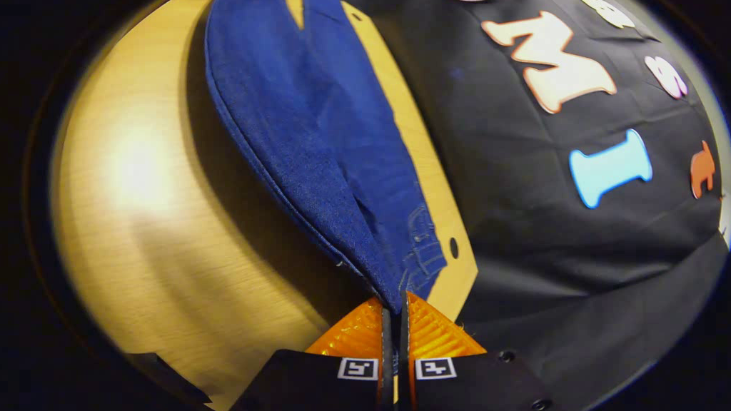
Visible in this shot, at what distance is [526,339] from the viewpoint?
48.8 centimetres

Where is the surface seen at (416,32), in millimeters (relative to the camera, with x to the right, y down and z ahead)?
(136, -627, 515)

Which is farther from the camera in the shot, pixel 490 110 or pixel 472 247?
pixel 472 247

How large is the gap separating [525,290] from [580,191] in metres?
0.42

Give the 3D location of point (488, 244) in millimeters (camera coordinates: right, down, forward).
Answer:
(373, 140, 617)

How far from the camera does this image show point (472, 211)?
2.002 ft

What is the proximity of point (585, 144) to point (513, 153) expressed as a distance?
0.690 ft

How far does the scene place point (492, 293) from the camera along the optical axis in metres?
0.64

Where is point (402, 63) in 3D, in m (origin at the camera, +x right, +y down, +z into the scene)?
(0.102, -0.511, 0.590)

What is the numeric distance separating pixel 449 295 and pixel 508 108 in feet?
1.76

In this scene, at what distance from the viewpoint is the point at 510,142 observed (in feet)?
1.56

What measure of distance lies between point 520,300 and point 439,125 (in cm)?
70.9

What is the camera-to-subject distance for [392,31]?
1.840 feet

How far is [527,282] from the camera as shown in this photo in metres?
0.57

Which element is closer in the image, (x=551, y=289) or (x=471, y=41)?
(x=471, y=41)

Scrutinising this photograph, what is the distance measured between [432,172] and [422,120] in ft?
0.66

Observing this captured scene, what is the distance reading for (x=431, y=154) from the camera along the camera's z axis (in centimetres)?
58.2

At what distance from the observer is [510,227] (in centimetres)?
55.1

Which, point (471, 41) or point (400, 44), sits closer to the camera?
point (471, 41)

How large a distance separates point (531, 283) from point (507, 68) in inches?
29.50

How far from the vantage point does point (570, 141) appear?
0.37 meters
